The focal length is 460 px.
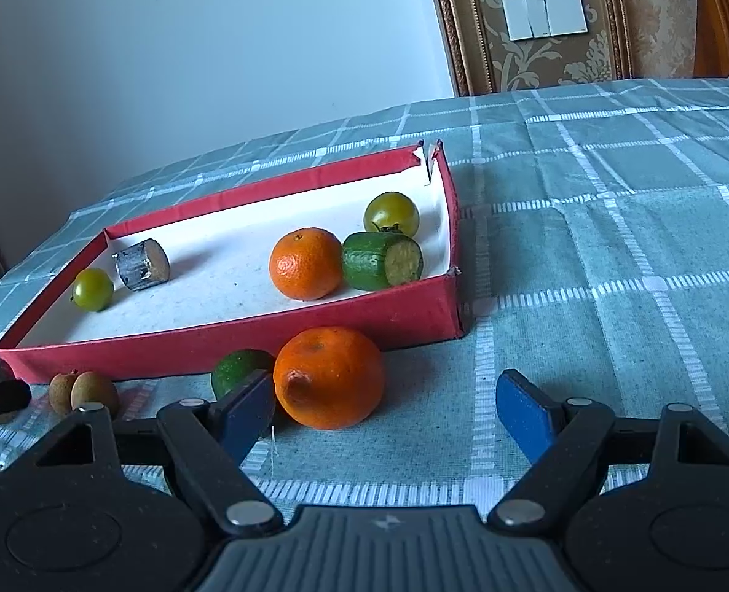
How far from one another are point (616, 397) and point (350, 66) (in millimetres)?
825

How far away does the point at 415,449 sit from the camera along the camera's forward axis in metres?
0.157

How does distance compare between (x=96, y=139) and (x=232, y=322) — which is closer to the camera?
(x=232, y=322)

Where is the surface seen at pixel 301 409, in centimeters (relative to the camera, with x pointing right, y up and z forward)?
(-2.3, -4.2, 16.4)

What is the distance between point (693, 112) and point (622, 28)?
51.3cm

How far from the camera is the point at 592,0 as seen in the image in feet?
2.230

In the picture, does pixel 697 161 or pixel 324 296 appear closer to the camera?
pixel 324 296

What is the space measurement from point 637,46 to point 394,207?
0.908 m

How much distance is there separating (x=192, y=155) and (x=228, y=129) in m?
0.095

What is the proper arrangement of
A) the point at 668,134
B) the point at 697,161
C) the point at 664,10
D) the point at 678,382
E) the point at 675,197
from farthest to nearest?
1. the point at 664,10
2. the point at 668,134
3. the point at 697,161
4. the point at 675,197
5. the point at 678,382

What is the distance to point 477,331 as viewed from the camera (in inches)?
7.93

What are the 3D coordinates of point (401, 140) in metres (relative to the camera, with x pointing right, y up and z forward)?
(0.039, 0.168, 0.476)

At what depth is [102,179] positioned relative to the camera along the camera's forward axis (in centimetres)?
88.9

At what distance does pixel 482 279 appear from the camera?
0.765 ft

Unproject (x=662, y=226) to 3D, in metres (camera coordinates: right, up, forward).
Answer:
(0.173, 0.039, 0.225)

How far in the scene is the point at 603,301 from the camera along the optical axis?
0.192m

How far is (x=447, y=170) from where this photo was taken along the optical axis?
283 mm

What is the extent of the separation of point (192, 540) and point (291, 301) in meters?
0.212

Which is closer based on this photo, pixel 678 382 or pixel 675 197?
pixel 678 382

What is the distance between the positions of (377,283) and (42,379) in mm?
230

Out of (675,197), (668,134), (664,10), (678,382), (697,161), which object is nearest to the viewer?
(678,382)

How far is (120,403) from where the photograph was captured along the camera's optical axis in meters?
0.221

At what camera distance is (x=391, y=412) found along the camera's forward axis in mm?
177
